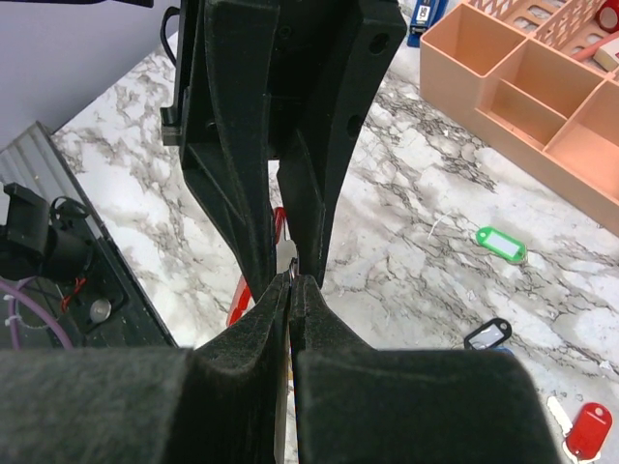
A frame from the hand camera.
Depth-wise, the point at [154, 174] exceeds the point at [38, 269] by 10.7 centimeters.
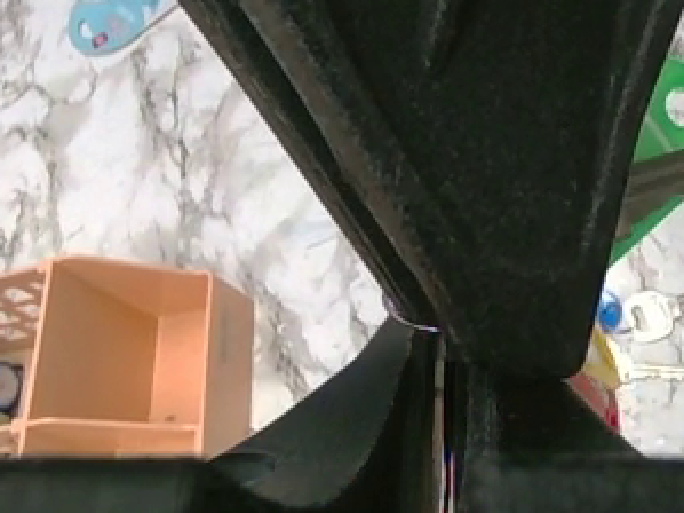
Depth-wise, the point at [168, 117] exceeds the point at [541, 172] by 52.7 centimeters.
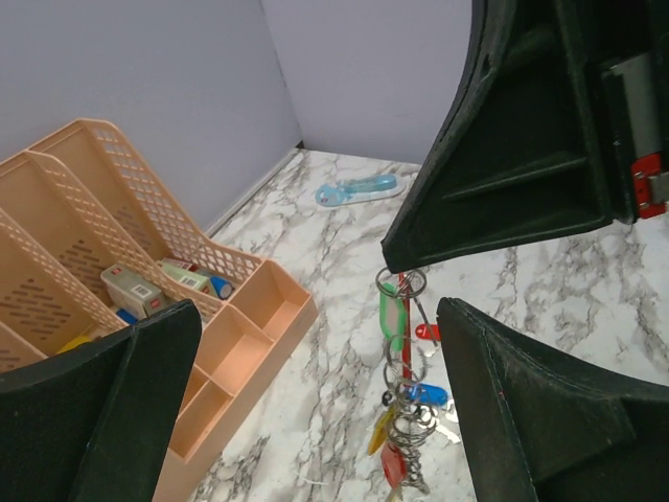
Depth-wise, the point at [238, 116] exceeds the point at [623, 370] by 36.0 centimeters.
